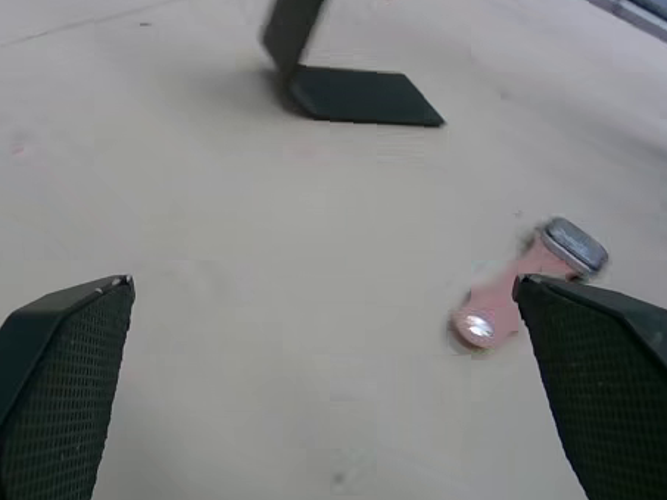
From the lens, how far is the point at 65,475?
0.231 feet

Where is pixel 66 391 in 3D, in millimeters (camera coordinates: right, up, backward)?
(-34, -18, -71)

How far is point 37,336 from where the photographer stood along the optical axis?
0.068m

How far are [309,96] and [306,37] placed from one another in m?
0.054

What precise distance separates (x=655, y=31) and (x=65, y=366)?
3.475 ft

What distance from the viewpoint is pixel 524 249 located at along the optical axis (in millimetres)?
328

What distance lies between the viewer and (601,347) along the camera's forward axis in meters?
0.082

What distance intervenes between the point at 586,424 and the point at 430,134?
0.315m

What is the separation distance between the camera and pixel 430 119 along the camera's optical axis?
387mm

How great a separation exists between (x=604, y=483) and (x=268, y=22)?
29.4 cm

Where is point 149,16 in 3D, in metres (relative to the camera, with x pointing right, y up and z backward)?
(-0.116, 0.147, -0.351)

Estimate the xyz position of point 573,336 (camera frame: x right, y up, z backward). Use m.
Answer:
(0.035, -0.013, -0.088)

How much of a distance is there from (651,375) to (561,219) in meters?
0.297

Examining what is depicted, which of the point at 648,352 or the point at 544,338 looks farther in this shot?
the point at 544,338

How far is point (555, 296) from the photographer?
0.303ft

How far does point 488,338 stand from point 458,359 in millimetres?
25

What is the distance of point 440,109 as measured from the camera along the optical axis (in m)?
0.412

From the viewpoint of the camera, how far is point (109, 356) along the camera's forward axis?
0.090m

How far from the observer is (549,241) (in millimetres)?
332
